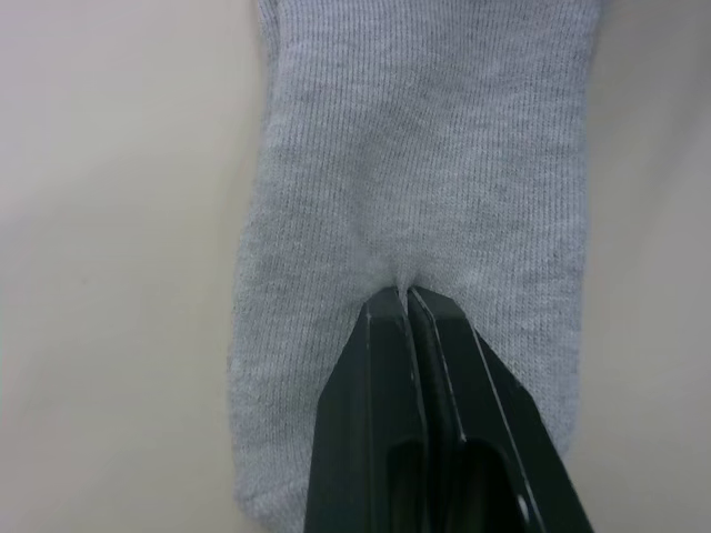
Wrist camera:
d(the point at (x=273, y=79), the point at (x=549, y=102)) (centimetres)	6
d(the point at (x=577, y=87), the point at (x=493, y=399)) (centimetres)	7
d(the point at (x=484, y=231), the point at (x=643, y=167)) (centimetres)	4
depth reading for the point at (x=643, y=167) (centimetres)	10
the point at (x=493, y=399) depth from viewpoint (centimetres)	6
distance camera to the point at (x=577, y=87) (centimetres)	10
